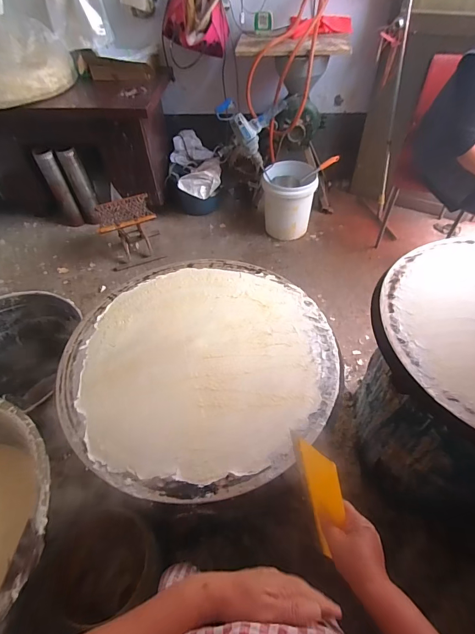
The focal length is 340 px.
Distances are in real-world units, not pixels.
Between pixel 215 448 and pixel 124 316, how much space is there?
0.406 meters

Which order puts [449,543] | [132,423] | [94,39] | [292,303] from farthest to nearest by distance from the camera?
[94,39]
[449,543]
[292,303]
[132,423]

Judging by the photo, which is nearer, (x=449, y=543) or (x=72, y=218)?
(x=449, y=543)

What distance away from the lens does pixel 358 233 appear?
2157 millimetres

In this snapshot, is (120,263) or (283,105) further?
(120,263)

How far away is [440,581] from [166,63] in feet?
8.718

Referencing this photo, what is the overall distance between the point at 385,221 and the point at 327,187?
583 millimetres

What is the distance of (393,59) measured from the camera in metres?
1.805

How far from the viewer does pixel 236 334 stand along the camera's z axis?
815 mm

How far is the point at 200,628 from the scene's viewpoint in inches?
12.40

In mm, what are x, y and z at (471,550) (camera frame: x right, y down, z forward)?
(741, 737, 1082)

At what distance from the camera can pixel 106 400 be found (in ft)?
2.334

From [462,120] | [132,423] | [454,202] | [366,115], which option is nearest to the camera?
[132,423]

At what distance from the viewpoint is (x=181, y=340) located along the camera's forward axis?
803mm

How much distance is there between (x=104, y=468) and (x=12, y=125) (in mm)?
1970

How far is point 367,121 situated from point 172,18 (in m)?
1.235

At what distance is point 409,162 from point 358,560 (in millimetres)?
2233

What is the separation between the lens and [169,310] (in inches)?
34.22

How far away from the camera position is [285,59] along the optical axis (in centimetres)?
177.5

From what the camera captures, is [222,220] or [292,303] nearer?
[292,303]

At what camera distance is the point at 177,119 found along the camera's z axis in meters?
2.216

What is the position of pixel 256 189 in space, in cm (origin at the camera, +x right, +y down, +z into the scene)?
(13.2, -88.7, 237.8)

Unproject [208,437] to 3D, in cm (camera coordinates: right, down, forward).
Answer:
(-5.6, 23.3, 66.4)
